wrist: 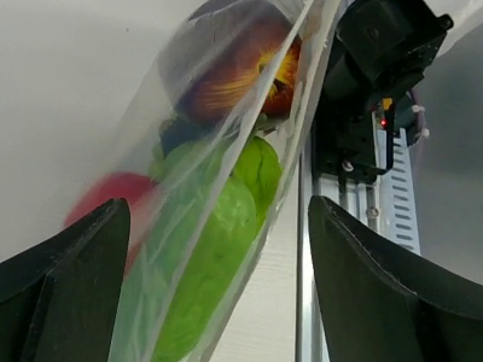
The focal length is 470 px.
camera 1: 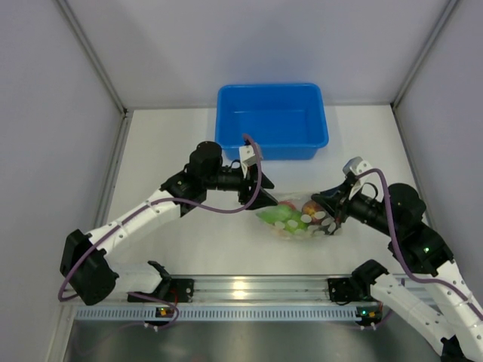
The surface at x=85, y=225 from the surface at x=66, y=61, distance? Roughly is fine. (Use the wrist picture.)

368 mm

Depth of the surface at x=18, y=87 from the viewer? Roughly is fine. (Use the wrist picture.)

410 mm

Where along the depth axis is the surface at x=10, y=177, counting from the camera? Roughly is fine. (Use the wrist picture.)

377 mm

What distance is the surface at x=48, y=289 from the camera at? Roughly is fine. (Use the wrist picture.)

82 mm

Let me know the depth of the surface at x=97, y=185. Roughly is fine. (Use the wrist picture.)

398 mm

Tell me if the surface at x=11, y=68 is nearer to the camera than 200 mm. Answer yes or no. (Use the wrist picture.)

no

